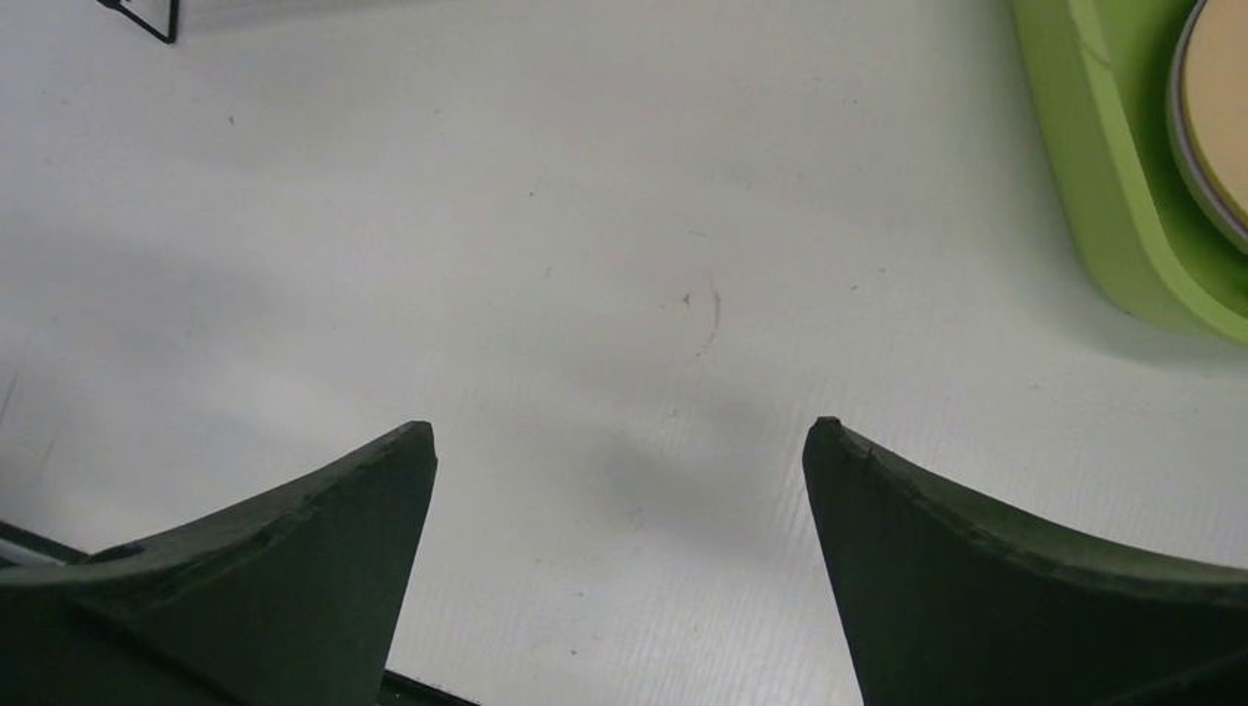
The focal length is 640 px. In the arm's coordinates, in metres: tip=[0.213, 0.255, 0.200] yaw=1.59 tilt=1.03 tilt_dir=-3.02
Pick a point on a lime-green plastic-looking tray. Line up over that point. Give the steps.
Lime-green plastic-looking tray: at (1167, 268)
Where the gripper would land: (682, 444)
Error right in the image ≈ 0.186 m
Error up in the image ≈ 0.062 m
Image right, in the arm's axes = (cos(yaw), sin(yaw)) = (cos(1.59), sin(1.59)) = (-0.019, 1.000)
Image up, in the arm's axes = (-sin(yaw), cos(yaw)) = (-1.000, -0.019)
Move = error right · image right + error up · image up = 0.186 · (-0.019, 1.000) + 0.062 · (-1.000, -0.019) = (-0.066, 0.185) m
Target = tip + move = (0.213, 0.255) + (-0.066, 0.185) = (0.147, 0.440) m
Distance to move = √((-0.066)² + 0.185²) = 0.196 m
Lined up to begin with (within 0.02 m)? 0.196 ≥ 0.02, so no
